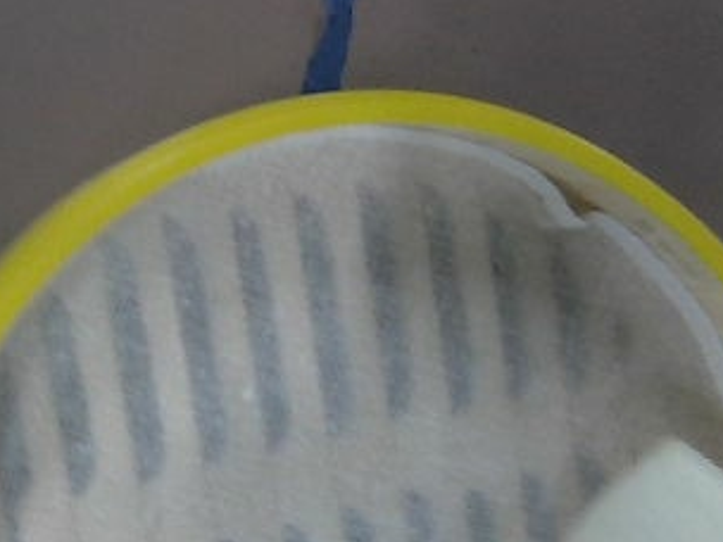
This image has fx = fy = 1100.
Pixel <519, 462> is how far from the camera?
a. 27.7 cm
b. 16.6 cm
a. 27.7 cm
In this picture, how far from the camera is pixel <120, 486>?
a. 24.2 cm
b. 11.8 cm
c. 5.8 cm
a. 24.2 cm
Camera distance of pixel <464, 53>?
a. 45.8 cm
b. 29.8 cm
b. 29.8 cm
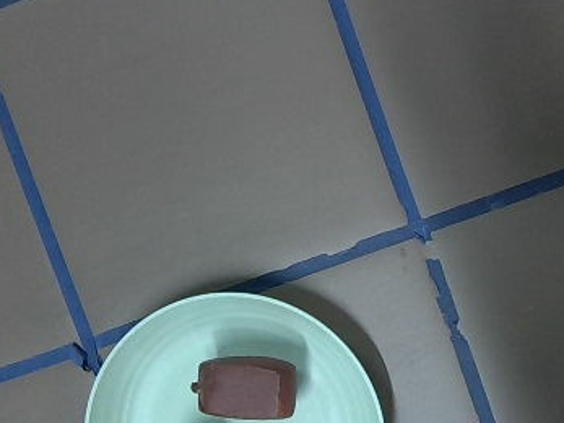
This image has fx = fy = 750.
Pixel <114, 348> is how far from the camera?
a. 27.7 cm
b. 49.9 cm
b. 49.9 cm
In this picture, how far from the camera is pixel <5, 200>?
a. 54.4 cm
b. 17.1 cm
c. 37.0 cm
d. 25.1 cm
a. 54.4 cm
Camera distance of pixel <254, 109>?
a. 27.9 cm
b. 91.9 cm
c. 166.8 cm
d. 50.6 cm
d. 50.6 cm
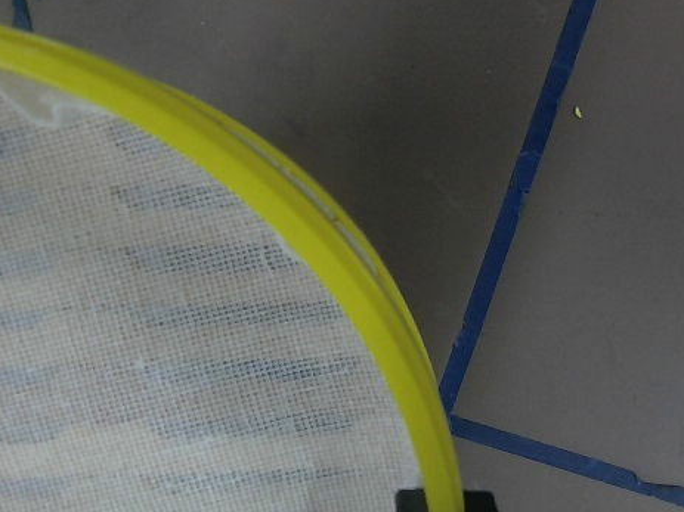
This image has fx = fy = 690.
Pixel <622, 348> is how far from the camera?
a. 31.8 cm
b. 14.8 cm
a. 31.8 cm
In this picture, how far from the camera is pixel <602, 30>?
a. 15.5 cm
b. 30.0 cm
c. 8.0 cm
b. 30.0 cm
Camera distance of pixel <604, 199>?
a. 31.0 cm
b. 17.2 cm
a. 31.0 cm
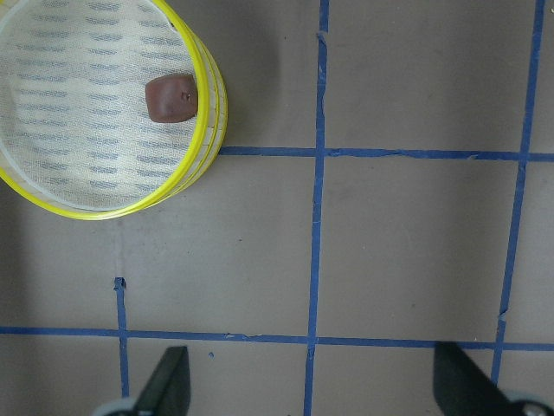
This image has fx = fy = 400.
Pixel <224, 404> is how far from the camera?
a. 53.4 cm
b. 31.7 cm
a. 53.4 cm
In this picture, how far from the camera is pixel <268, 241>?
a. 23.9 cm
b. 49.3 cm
b. 49.3 cm
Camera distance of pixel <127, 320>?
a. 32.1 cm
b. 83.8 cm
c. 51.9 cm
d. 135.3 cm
c. 51.9 cm
